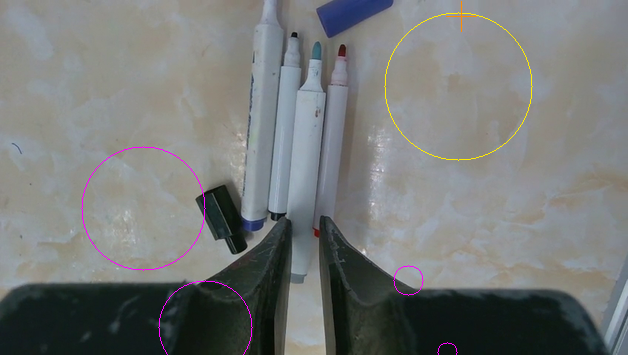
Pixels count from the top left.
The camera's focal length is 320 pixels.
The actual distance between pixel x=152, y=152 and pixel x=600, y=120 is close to 8.3 inches.
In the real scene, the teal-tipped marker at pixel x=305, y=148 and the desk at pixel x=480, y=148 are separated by 3.2 inches, point to point.
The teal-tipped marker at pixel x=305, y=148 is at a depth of 5.7 inches.
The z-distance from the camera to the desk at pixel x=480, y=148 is 5.9 inches.
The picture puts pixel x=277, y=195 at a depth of 5.9 inches.
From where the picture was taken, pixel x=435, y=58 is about 5.6 inches away.
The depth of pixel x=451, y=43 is 5.5 inches.
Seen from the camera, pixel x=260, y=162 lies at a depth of 5.8 inches.
